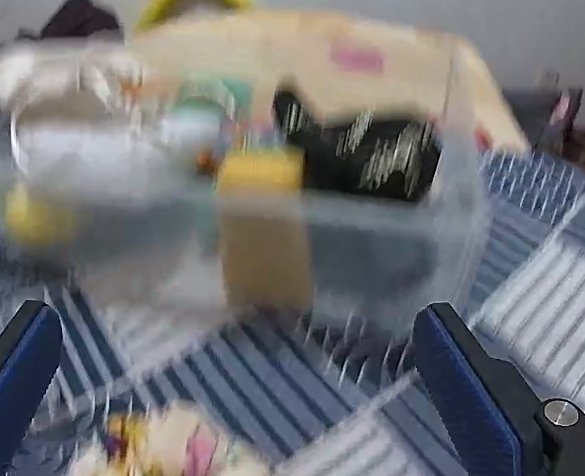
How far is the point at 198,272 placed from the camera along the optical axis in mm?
215

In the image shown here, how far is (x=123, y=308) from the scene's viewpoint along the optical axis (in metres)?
0.239

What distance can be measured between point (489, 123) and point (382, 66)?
199 millimetres

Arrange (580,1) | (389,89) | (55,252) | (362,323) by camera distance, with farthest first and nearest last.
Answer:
(580,1) → (389,89) → (55,252) → (362,323)

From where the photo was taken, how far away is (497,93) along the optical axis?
2.545ft

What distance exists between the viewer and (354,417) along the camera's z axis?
199mm

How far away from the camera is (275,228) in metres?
0.182

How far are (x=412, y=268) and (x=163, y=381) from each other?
0.117 metres

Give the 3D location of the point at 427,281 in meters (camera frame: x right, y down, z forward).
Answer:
(0.051, 0.017, 0.184)

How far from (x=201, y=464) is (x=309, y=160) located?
12.8cm

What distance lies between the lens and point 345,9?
4.844 feet

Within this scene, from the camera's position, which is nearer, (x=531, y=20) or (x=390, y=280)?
(x=390, y=280)

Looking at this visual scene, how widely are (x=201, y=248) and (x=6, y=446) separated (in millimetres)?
134

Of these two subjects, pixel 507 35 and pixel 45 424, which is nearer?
pixel 45 424

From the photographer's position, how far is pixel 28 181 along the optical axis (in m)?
0.199

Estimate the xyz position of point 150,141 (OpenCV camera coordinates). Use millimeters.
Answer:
(-65, -44, 220)

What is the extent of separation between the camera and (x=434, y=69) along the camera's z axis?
757 millimetres

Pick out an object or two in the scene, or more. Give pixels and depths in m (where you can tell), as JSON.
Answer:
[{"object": "clear plastic bin", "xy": [418, 235]}, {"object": "cloth-covered table", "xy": [571, 316], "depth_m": 0.217}, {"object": "black cloth", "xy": [370, 139], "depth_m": 0.218}]
